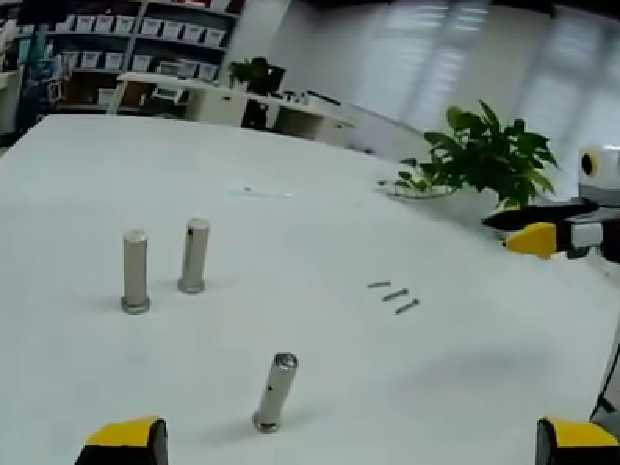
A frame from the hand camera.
distance from camera to the surface at x=299, y=412	20.4 centimetres.
measured distance the surface at x=326, y=454 to the lone pin @ x=274, y=390	6.1 centimetres.
est. distance the surface at x=299, y=412 to the surface at x=401, y=343	14.5 centimetres.
the lone pin @ x=274, y=390 depth (from camera)	16.8 centimetres.
range the surface at x=360, y=116 to the surface at x=526, y=35	219.9 centimetres.
the surface at x=360, y=116 camera depth	389.0 centimetres.
the surface at x=171, y=277 depth value	29.4 centimetres.
the surface at x=401, y=343 distance from viewpoint	30.8 centimetres.
